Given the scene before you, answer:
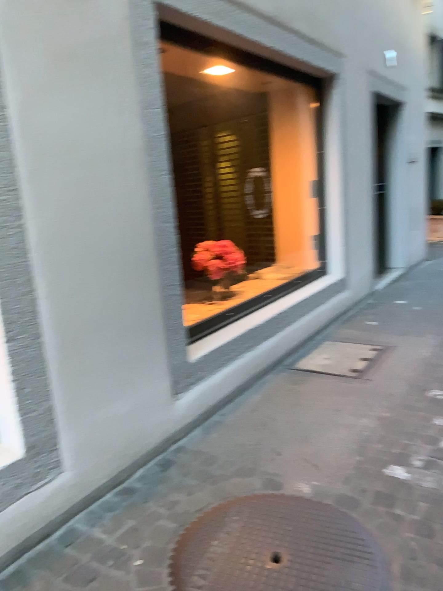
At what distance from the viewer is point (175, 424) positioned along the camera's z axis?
2.43 meters

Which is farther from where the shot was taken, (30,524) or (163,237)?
(163,237)

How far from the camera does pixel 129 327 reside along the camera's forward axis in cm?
215

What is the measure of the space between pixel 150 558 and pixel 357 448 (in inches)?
42.3

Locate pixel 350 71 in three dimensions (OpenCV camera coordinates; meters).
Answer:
(1.12, -1.87, 4.24)

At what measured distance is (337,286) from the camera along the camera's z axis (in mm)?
4344

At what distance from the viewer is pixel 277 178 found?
4.49 meters

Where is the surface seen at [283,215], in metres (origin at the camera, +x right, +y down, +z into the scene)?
(0.58, -0.69, 4.55)

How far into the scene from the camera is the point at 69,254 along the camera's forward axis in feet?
6.06

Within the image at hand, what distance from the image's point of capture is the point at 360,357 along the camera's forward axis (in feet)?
11.1

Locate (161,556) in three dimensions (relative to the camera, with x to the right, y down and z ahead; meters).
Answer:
(-0.20, 0.91, 1.68)

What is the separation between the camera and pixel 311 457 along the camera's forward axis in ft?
7.32

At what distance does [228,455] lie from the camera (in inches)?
90.5

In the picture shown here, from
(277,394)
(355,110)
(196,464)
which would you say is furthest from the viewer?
(355,110)

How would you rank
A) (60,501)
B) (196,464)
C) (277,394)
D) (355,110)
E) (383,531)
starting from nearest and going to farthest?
1. (383,531)
2. (60,501)
3. (196,464)
4. (277,394)
5. (355,110)

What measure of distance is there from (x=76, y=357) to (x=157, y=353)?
48 centimetres

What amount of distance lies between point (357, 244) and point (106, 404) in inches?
134

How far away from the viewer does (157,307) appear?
7.58 feet

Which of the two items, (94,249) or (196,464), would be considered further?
(196,464)

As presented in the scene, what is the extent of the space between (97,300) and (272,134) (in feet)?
9.80

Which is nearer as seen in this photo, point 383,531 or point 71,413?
point 383,531

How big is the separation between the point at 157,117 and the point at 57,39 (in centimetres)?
57

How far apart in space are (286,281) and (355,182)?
138 cm
